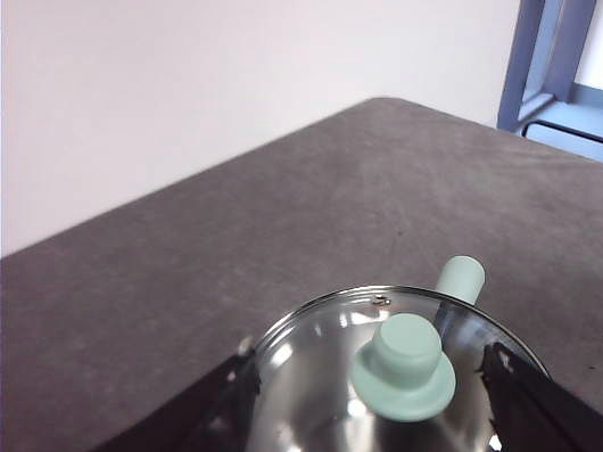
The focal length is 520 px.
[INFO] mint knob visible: Yep
